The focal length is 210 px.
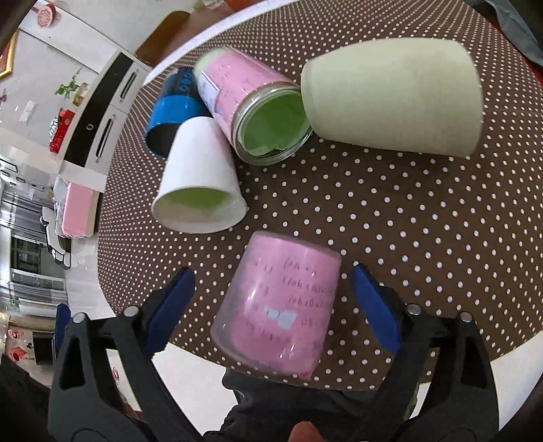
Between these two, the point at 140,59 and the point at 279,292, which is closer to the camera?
the point at 279,292

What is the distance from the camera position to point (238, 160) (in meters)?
0.198

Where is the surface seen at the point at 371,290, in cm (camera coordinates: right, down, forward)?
(4.6, 3.7, 8.5)

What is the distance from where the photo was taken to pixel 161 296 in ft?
0.253

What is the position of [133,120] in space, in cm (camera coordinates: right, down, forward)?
(-33.3, -21.4, 38.5)

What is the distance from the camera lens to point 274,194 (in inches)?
6.77

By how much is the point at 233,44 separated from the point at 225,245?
1.071 ft

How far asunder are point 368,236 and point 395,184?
42mm

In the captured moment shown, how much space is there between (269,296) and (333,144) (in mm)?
126

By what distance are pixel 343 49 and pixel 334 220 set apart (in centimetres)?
11.6

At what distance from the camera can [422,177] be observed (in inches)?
4.76

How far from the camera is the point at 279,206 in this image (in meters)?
0.167

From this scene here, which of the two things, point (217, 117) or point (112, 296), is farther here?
point (112, 296)

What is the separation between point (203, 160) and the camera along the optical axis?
13.9 centimetres

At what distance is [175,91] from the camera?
0.186m

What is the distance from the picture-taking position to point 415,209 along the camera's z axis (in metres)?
0.120

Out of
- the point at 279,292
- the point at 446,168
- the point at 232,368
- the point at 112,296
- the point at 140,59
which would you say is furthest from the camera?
the point at 140,59
